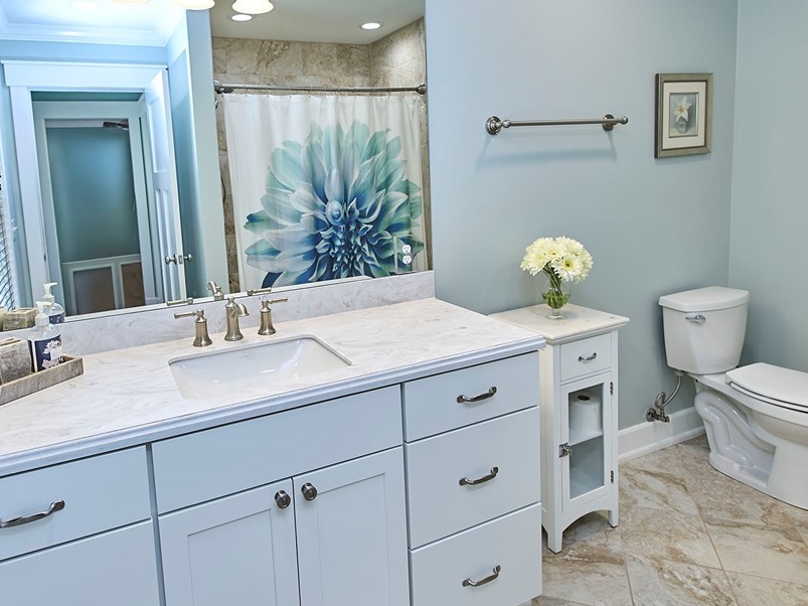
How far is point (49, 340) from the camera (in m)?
1.31
